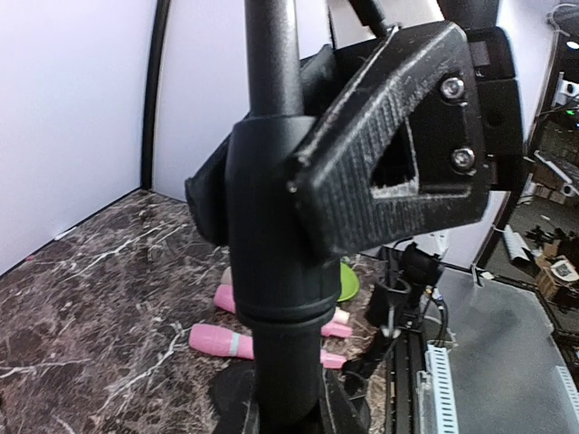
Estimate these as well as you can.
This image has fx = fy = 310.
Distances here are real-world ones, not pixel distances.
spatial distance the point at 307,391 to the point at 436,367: 0.521 meters
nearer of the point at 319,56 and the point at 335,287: the point at 335,287
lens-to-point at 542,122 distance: 0.547 meters
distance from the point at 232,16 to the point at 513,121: 0.774 meters
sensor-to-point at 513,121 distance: 0.089 meters
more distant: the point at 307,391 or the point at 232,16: the point at 232,16
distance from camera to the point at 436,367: 0.456 meters
